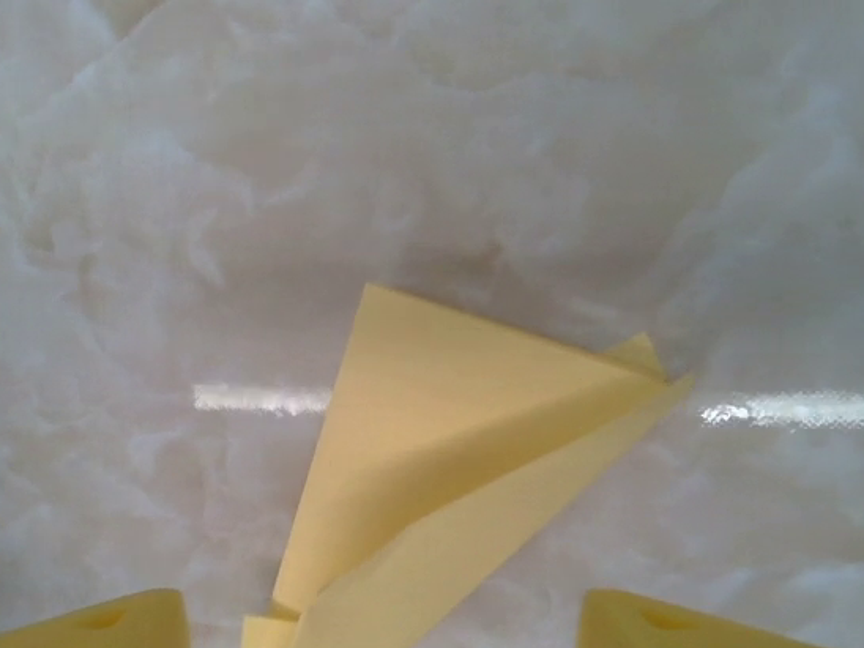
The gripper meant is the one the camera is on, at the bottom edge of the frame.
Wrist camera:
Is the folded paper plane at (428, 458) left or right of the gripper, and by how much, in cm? Right: 1.3 cm
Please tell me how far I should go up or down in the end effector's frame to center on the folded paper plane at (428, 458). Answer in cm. Down: 2.3 cm
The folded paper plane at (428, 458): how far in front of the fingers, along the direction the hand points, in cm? Approximately 8.2 cm
